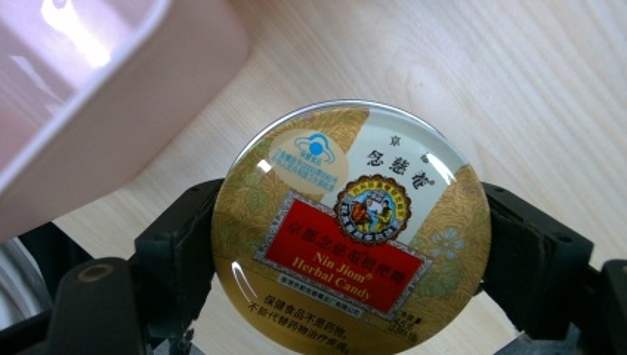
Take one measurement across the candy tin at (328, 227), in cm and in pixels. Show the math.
Real size: about 6.1 cm
Edge pixels: (212, 227), (488, 227)
Size in the image = 488 - 212 = 276 px
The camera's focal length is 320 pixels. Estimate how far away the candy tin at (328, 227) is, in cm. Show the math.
Distance from the camera = focal length * real size / size in the image = 320 * 6.1 / 276 = 7.1 cm
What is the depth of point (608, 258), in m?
0.233
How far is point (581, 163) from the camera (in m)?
0.219
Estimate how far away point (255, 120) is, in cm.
21.4
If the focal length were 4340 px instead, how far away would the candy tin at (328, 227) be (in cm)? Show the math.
Distance from the camera = focal length * real size / size in the image = 4340 * 6.1 / 276 = 95.9 cm
